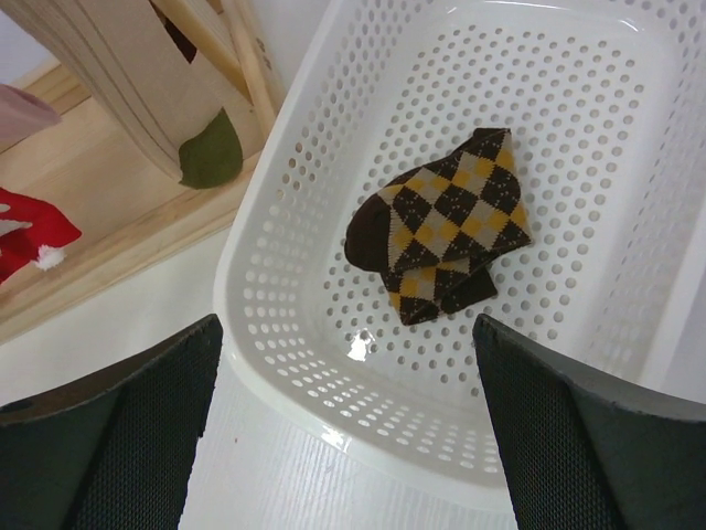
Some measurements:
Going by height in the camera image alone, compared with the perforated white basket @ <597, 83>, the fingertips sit lower.
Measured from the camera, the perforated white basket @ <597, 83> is 30 centimetres away.
